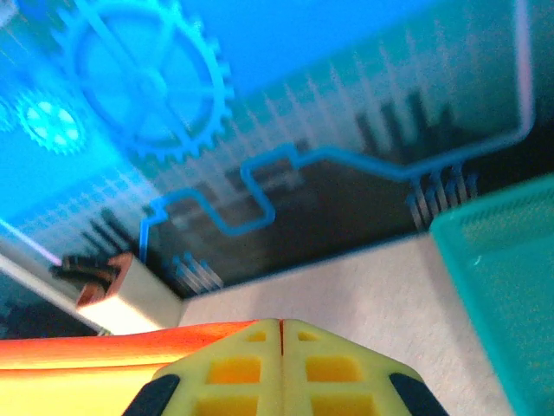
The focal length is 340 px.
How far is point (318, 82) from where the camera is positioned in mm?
522

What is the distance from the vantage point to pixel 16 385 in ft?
0.53

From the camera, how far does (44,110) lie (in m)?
0.59

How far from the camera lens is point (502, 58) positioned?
0.47 m

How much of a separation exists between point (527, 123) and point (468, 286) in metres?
0.29

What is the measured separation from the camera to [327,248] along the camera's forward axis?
29.91 inches

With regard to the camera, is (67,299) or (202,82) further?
(67,299)

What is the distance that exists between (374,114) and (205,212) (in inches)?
15.31

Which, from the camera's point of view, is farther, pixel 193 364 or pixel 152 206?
pixel 152 206

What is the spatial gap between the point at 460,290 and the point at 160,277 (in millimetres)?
699

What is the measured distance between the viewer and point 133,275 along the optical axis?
0.77m

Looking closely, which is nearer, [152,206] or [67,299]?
[152,206]

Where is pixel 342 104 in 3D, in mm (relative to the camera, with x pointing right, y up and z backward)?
(103, 172, -542)

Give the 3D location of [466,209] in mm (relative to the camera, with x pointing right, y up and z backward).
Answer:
(306, 4, -549)

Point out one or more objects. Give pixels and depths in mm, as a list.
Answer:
- basket (503, 277): 549 mm

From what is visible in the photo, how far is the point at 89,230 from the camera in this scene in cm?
78.3

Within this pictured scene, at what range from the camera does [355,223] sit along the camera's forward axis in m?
0.70

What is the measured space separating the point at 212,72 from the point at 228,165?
17.3 centimetres
